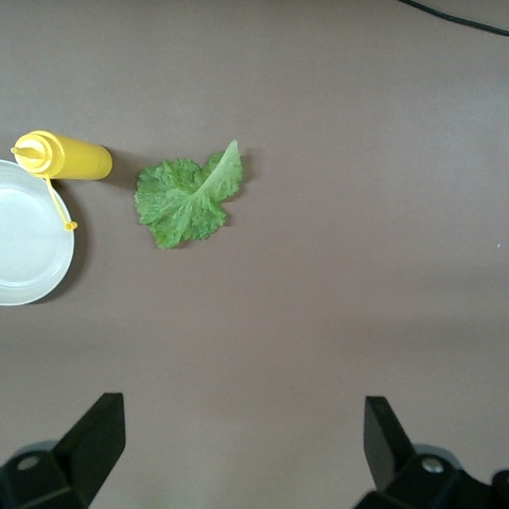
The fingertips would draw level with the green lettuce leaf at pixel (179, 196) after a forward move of 38.9 cm.
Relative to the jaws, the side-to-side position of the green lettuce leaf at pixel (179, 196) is 11.1 cm left.
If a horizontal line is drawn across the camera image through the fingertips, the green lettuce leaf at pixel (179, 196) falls above it.
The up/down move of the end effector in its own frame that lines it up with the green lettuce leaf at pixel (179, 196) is 9.4 cm up.
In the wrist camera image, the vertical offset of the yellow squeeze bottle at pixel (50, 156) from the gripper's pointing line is 13.0 cm up.
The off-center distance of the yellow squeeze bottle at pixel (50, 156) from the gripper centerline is 21.1 cm left.
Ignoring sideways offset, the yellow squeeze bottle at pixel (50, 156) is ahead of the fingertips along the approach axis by 26.1 cm.
